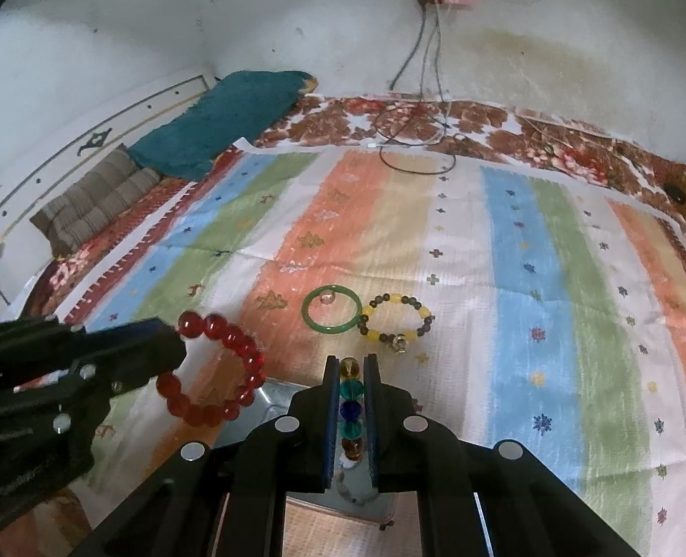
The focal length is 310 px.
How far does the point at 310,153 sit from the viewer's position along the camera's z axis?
71.0 cm

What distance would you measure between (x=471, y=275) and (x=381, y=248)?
0.436 feet

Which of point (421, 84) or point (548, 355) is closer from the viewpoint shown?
point (548, 355)

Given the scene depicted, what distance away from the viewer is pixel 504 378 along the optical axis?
271 mm

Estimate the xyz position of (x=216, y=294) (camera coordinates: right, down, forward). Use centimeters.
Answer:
(-17.4, 2.0, 39.5)

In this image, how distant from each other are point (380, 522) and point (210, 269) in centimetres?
39.9

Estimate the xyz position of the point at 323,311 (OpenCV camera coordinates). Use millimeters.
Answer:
(-23, 40, 362)

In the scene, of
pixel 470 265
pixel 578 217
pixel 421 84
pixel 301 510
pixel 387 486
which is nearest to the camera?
pixel 387 486

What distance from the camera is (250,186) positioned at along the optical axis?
62.3cm

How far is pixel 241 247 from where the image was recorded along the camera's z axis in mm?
467

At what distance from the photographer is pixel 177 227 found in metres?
0.548

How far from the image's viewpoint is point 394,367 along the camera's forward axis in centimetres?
30.2

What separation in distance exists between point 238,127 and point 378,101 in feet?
1.487

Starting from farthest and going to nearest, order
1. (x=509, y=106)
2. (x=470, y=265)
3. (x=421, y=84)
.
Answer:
(x=421, y=84) > (x=509, y=106) > (x=470, y=265)

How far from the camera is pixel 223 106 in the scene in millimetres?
783

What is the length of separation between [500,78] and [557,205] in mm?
534

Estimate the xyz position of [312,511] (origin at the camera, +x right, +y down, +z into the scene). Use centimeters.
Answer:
(-2.8, 19.3, 19.9)

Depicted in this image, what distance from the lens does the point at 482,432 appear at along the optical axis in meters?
0.233

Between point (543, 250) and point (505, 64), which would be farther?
point (505, 64)

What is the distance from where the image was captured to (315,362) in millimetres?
313

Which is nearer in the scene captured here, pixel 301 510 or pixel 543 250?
pixel 301 510

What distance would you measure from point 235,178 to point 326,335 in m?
0.508

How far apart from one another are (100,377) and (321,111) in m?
0.988
